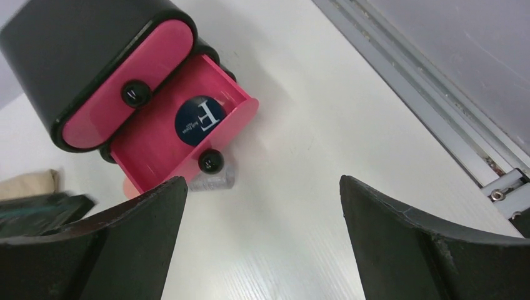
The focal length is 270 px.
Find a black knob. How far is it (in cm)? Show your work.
Pixel: (137, 94)
Edges: (126, 103), (146, 84)
Span in pixels = √((146 - 126)² + (103 - 84)²) = 28 px
Actual span ≈ 2.9 cm
Distance from the camera = focal length × actual span / span in pixels = 270 × 2.9 / 28 = 28.0 cm
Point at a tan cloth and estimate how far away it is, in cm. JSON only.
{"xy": [35, 184], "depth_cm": 46.8}
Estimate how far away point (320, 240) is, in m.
0.336
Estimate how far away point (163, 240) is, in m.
0.117
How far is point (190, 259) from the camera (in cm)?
37.8
